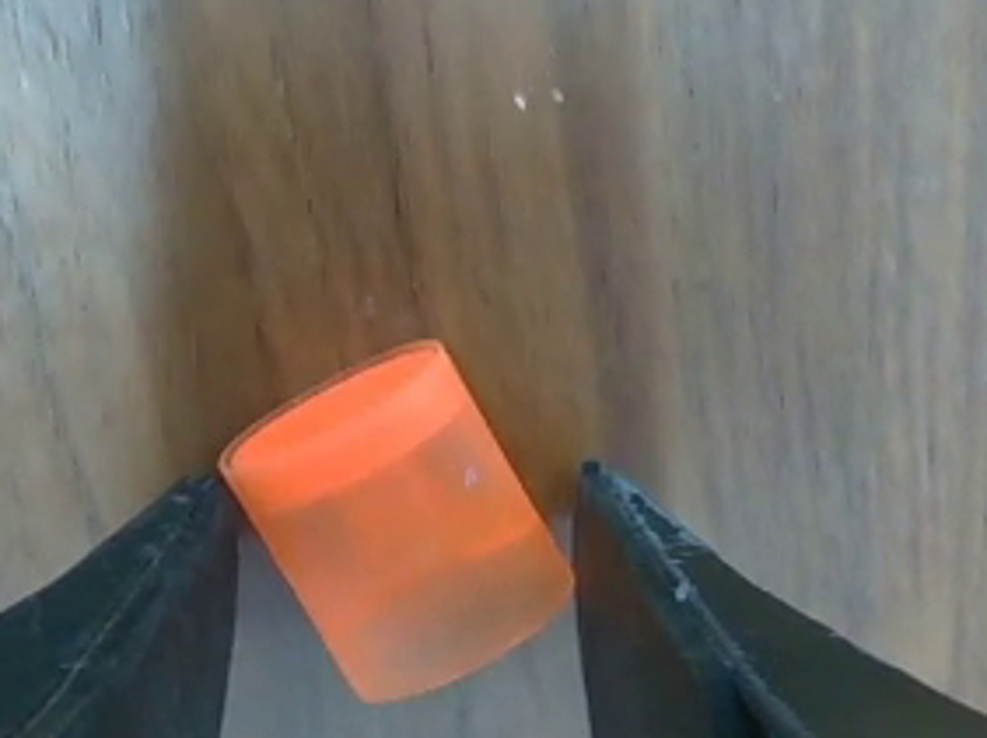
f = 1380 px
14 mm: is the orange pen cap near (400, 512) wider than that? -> yes
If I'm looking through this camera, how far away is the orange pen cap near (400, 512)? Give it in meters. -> 0.144 m, roughly.
